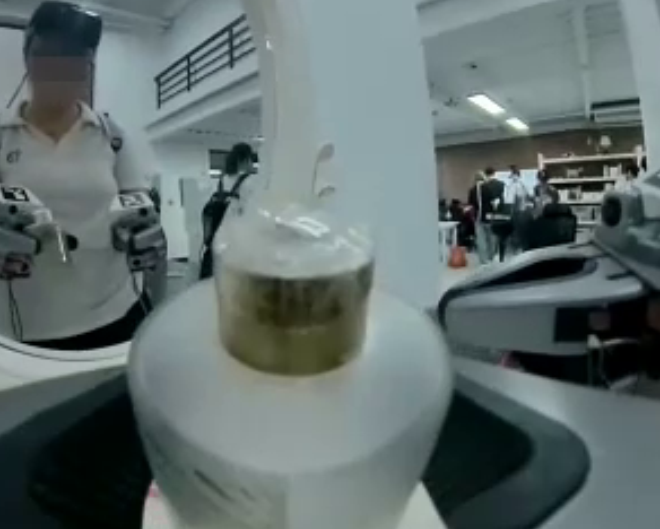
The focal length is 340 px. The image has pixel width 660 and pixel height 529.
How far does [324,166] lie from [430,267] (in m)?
0.517

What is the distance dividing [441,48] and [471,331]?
3.473 metres

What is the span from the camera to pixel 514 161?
5.199m

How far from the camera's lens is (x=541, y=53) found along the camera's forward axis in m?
2.945

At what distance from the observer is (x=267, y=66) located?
0.406m

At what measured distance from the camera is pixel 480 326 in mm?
178

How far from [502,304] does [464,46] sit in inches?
138.57

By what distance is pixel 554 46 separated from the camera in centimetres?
275.5

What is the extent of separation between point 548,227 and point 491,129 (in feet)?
7.142

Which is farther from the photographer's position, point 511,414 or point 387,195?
point 387,195

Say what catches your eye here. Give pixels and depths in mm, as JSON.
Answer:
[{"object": "gold collar", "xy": [288, 313], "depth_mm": 70}]

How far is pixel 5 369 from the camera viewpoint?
0.671 ft

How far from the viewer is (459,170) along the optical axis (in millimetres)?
5192

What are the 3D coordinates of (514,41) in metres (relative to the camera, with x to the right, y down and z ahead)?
(1.841, -2.004, 2.668)

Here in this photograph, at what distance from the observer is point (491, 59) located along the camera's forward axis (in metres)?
3.220

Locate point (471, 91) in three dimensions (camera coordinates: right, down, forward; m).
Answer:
(1.941, -2.193, 4.043)

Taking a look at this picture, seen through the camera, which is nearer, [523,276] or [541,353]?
[541,353]

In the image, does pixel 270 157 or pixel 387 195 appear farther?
pixel 387 195
